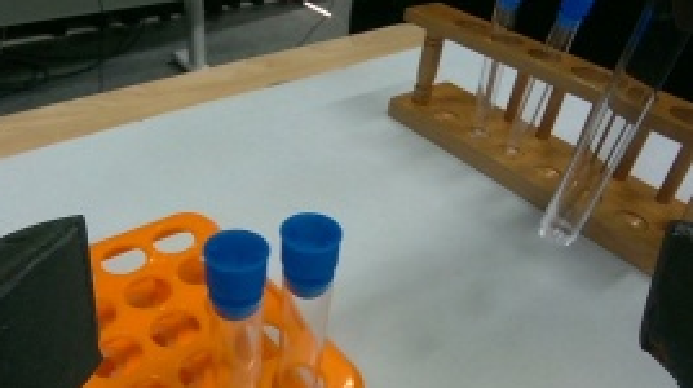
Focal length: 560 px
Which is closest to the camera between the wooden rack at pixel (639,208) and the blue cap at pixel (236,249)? The closer one is the blue cap.
